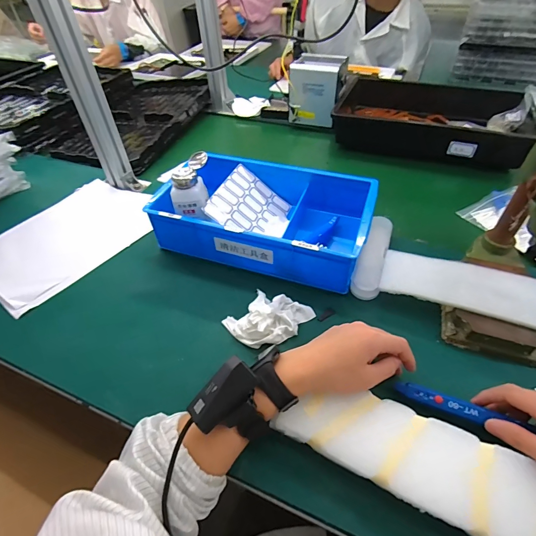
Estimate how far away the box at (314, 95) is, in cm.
88.6
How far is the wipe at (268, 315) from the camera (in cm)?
48.5
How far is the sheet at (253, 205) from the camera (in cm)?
60.9
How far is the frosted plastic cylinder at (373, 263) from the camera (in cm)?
57.2
